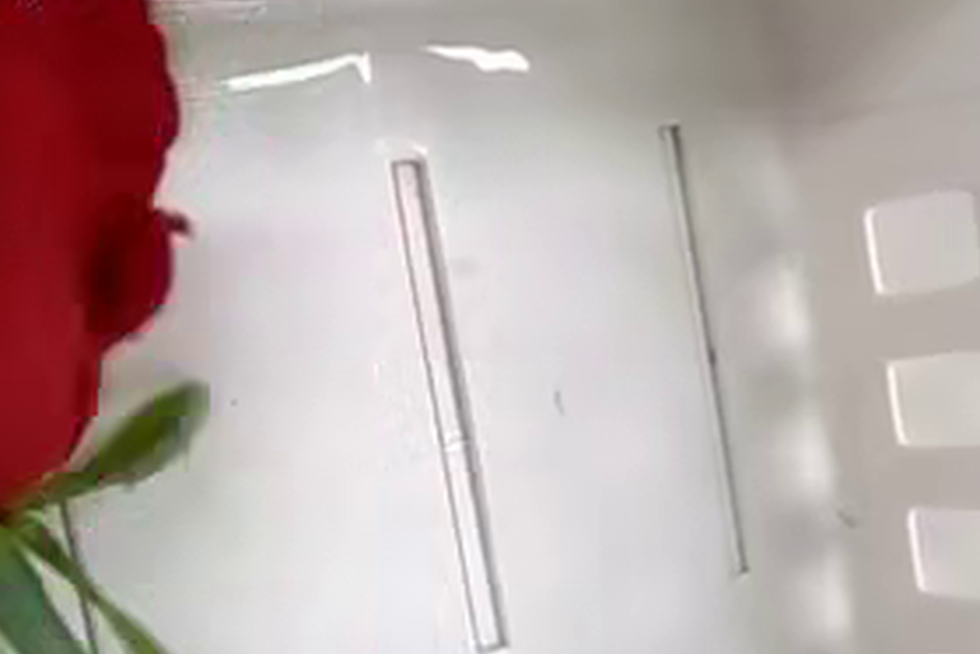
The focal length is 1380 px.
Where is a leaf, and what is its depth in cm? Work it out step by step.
Pixel: (162, 428)
Endpoints: (76, 498), (208, 393)
Span in the image = sqrt((208 - 76)**2 + (498 - 393)**2) = 169 px
True span ~ 2.2 cm
Distance from the camera = focal length * true span / span in the image = 1380 * 2.2 / 169 = 18.0 cm
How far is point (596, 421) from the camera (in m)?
0.216
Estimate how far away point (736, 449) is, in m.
0.229
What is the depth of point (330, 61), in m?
0.195
